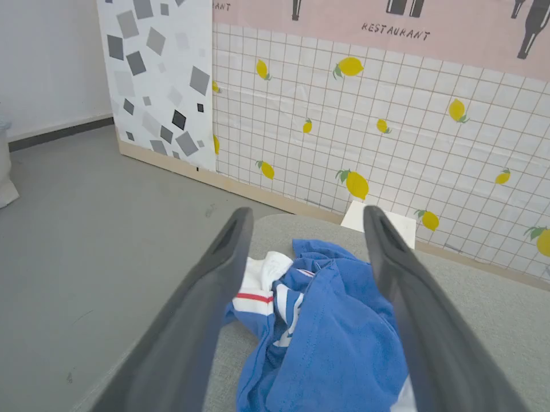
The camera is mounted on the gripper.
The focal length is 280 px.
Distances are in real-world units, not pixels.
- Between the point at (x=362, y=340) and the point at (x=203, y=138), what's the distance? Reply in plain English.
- The real-world distance between the point at (x=362, y=340) and the point at (x=203, y=138) is approximately 103.4 cm.
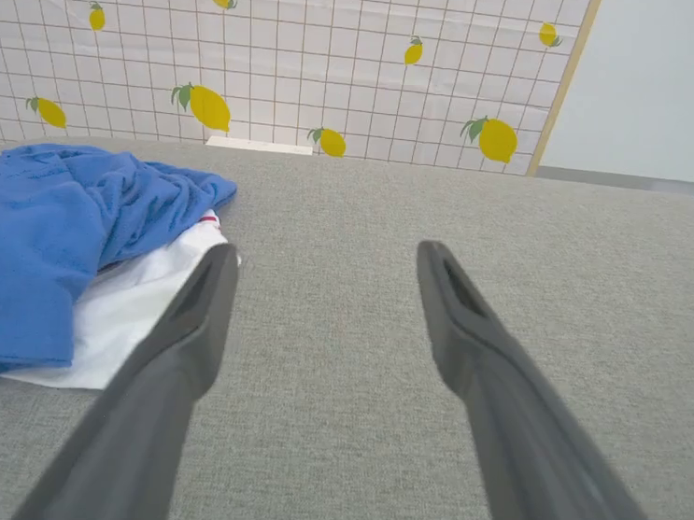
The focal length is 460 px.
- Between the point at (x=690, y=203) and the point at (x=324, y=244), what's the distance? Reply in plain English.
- The real-world distance between the point at (x=690, y=203) and the point at (x=324, y=244) is approximately 37.4 cm.
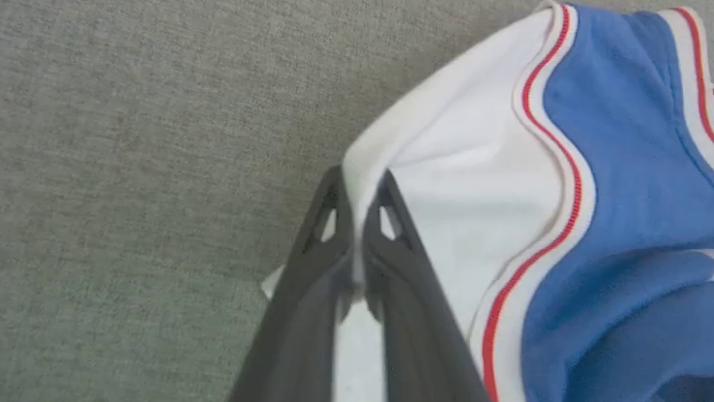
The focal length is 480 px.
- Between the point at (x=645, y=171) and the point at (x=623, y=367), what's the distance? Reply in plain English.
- The real-world distance between the point at (x=645, y=171) and the point at (x=623, y=367) is approximately 8.3 cm.
